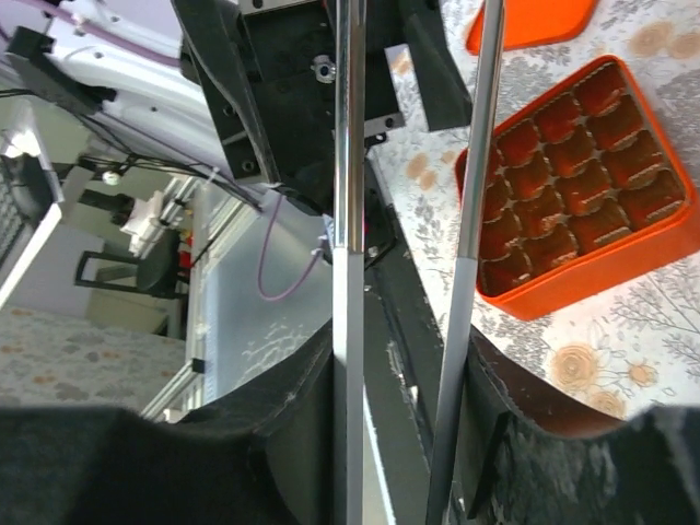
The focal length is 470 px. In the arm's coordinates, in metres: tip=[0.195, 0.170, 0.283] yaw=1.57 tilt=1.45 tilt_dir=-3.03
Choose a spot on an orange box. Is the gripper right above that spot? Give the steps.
Orange box: pixel (597, 213)
Spot straight below the gripper: (678, 441)
Error right in the image ≈ -0.001 m
Error up in the image ≈ 0.171 m
Image right, in the arm's axes = (cos(yaw), sin(yaw)) = (cos(1.57), sin(1.57)) = (0.001, 1.000)
Image up, in the arm's axes = (-sin(yaw), cos(yaw)) = (-1.000, 0.001)
Move = error right × image right + error up × image up = -0.001 × (0.001, 1.000) + 0.171 × (-1.000, 0.001) = (-0.171, -0.001) m
New position = tip + move = (0.195, 0.170) + (-0.171, -0.001) = (0.024, 0.169) m
Length of the move = √((-0.171)² + (-0.001)²) = 0.171 m
Lined up (within 0.02 m)? 0.171 ≥ 0.02, so no
